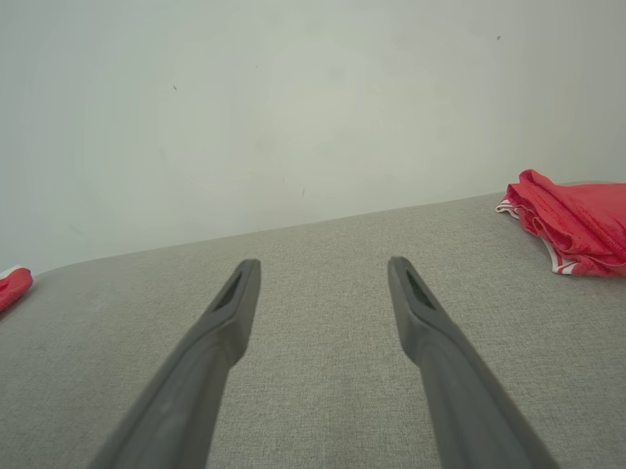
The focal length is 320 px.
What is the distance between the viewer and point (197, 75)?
1.945 feet

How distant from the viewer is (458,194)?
0.611 m

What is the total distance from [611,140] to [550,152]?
108mm

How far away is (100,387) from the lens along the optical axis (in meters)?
0.277

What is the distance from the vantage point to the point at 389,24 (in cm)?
50.7

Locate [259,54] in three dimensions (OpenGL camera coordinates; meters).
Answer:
(-0.092, 0.316, -0.560)

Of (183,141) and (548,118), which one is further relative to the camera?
(183,141)

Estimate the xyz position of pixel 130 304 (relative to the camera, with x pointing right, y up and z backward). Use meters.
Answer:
(-0.211, -0.082, -0.381)

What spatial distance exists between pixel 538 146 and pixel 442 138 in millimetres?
177

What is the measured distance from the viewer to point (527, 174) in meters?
0.360

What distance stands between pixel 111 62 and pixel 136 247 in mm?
400

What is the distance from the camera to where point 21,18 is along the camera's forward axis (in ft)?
1.968

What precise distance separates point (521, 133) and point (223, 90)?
1.802ft

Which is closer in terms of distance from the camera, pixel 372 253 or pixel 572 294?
pixel 572 294

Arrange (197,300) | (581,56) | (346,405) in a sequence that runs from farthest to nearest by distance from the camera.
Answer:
(581,56) > (197,300) > (346,405)

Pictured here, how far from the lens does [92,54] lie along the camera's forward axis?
60.7 centimetres

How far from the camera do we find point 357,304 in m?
0.284

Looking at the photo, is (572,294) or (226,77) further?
(226,77)

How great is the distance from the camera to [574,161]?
55.0 centimetres

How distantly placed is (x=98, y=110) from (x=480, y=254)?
0.740 metres

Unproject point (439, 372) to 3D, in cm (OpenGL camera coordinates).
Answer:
(2.8, -3.1, -6.9)

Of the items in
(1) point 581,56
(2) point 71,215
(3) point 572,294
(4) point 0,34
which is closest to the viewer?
(3) point 572,294

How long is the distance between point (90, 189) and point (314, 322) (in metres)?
0.704
